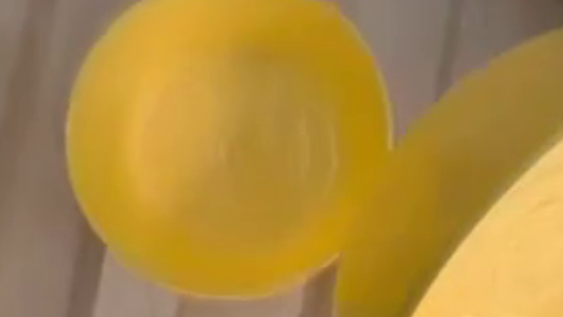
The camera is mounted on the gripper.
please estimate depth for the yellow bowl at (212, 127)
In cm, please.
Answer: 29
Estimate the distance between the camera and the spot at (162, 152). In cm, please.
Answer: 29
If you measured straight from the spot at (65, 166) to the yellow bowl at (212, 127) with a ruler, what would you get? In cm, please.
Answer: 7
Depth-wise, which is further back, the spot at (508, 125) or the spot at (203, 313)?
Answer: spot at (203, 313)
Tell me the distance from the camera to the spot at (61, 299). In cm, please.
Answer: 29
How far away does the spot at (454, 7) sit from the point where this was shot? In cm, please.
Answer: 30
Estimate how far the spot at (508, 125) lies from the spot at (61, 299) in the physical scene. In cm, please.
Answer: 24
